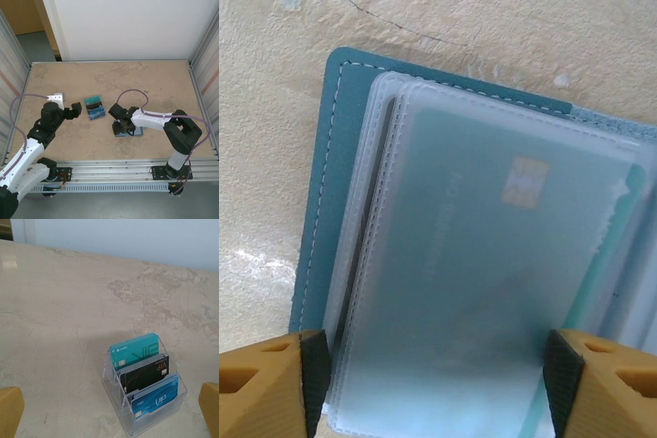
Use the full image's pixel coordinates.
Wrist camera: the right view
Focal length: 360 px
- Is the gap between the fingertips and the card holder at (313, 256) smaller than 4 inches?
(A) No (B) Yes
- (B) Yes
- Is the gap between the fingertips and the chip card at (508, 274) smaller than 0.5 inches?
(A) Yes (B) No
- (B) No
